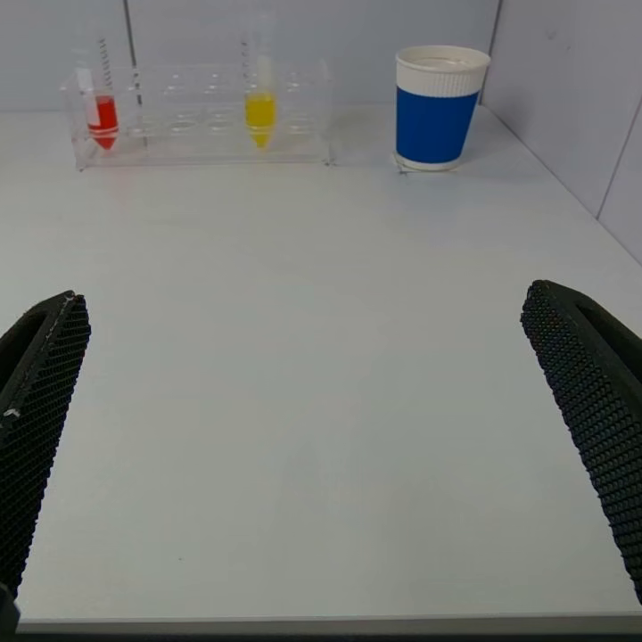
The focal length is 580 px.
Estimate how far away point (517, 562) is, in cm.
22.9
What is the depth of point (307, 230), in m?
0.444
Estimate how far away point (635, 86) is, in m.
0.403
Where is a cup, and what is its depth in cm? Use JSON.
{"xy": [440, 69], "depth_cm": 46.0}
